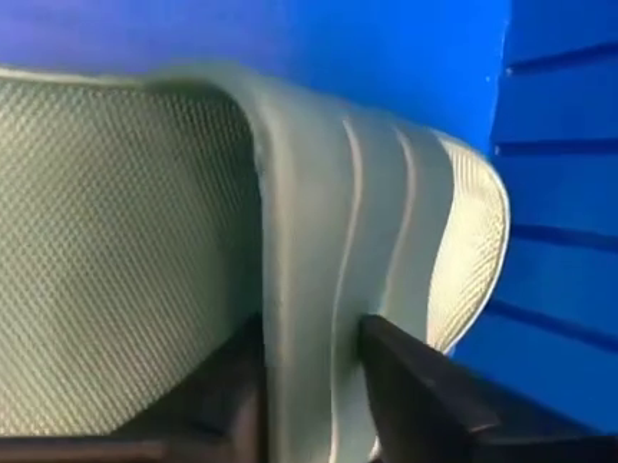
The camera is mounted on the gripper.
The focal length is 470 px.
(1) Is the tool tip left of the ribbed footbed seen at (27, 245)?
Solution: no
